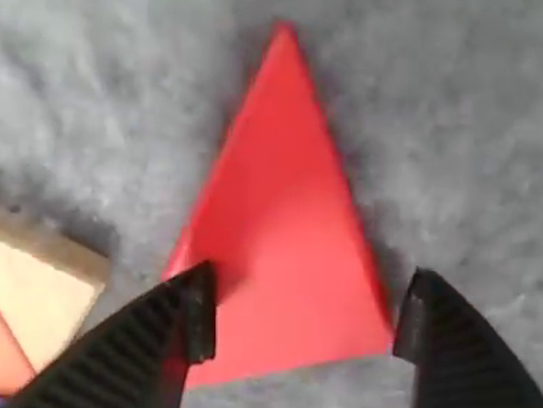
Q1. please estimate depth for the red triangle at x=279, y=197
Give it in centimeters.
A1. 11.2cm

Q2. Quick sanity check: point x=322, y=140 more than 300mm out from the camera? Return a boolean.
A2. false

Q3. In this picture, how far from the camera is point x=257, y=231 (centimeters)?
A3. 11.7cm

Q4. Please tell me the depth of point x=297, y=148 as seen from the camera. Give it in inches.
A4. 4.2in

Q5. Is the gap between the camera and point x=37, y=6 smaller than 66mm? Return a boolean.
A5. false

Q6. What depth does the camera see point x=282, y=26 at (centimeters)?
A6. 9.2cm

